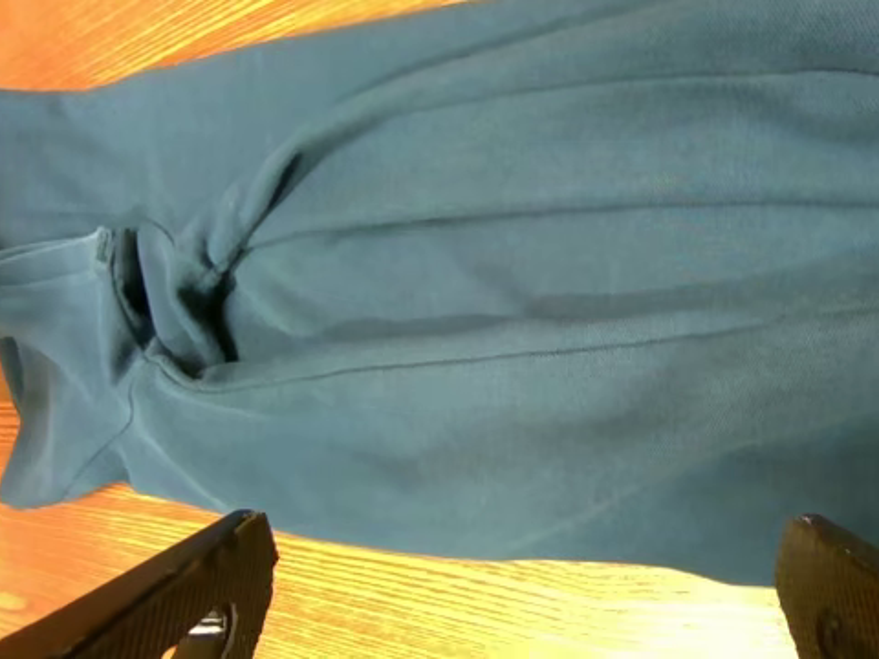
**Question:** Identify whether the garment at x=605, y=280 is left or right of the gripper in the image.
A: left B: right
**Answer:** B

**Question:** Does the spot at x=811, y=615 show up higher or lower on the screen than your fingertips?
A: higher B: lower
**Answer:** B

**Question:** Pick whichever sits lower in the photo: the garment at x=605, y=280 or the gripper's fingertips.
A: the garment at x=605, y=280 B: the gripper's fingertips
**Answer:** B

